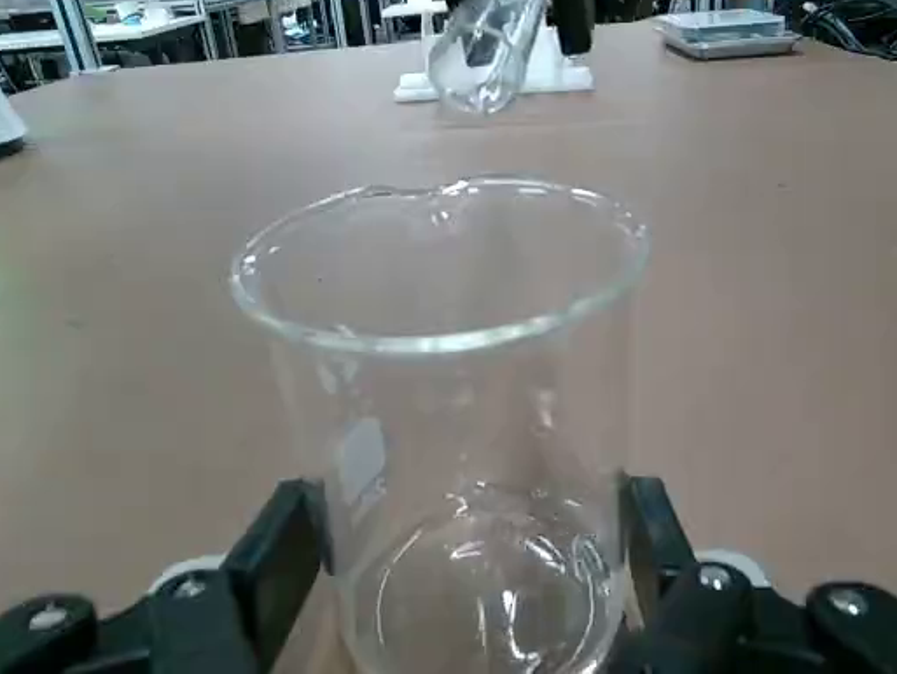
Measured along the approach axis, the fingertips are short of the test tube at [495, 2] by 10 centimeters.
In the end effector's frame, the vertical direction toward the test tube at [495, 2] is up.
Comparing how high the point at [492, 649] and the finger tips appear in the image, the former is lower.
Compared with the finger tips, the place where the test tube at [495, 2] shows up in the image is higher.
